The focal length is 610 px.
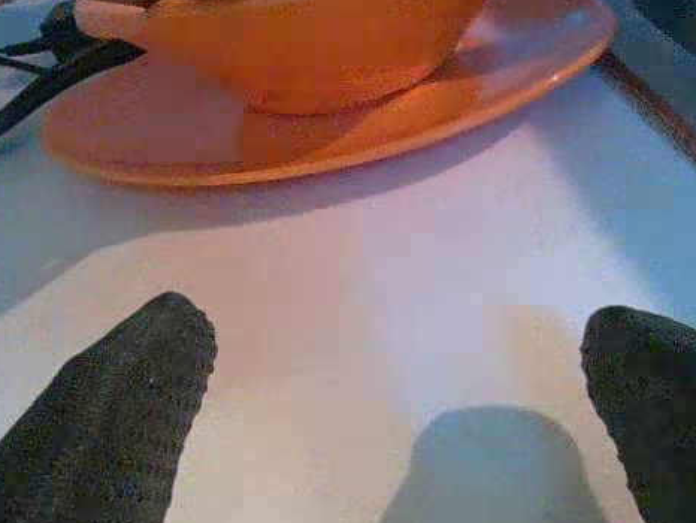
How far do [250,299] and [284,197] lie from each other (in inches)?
1.87

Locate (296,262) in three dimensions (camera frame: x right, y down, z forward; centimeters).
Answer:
(-1.5, 0.0, 17.2)

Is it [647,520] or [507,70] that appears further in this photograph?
[507,70]

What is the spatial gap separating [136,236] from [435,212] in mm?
101

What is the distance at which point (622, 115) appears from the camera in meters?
0.193

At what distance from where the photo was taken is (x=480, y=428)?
11.7 cm

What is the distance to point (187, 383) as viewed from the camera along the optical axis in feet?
0.307

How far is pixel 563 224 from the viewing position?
15.7cm

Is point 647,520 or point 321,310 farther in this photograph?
point 321,310

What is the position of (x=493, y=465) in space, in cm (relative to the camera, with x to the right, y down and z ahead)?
(2.7, 3.8, 11.1)

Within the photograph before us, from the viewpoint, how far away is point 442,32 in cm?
20.7

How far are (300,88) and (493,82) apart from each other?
6.8 cm

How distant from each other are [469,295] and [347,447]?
0.048m

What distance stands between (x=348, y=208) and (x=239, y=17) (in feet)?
0.203

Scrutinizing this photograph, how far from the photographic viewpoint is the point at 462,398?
123 mm

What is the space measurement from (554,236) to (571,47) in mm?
86

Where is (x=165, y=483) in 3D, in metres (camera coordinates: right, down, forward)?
(-0.025, 0.030, 0.081)

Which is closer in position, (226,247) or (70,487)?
(70,487)

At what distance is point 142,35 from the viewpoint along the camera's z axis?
0.565 ft

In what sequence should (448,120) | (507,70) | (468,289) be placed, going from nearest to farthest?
(468,289) < (448,120) < (507,70)

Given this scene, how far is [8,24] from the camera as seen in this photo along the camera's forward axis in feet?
1.356

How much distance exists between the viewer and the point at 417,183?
188mm

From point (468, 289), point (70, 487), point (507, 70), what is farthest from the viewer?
point (507, 70)
